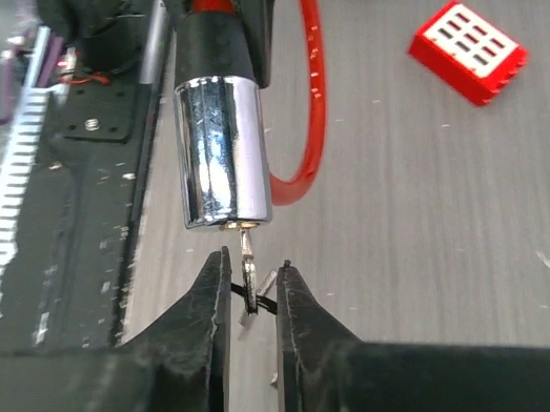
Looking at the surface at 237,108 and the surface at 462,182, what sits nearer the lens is the surface at 237,108.
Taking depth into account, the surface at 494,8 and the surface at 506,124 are 5.8 in apart.
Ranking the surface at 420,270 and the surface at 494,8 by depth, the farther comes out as the surface at 494,8.
